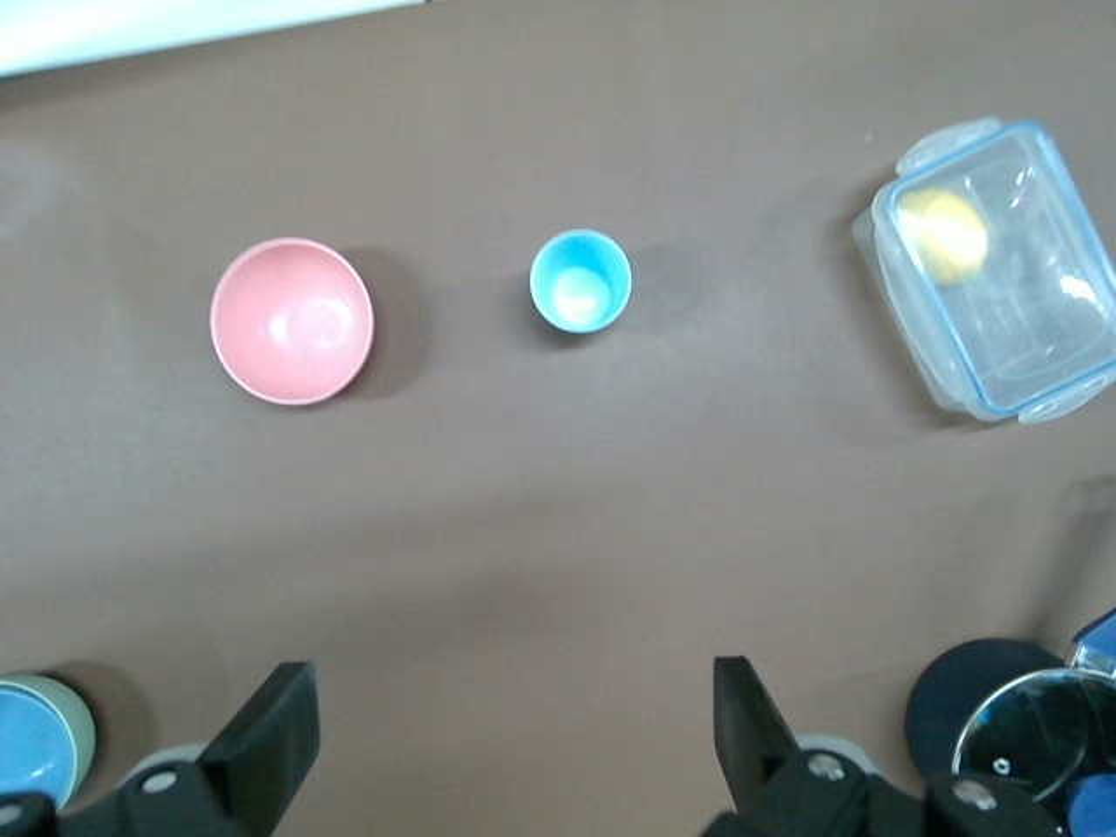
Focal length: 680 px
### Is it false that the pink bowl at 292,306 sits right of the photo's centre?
Yes.

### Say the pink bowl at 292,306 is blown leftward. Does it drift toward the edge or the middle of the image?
The edge.

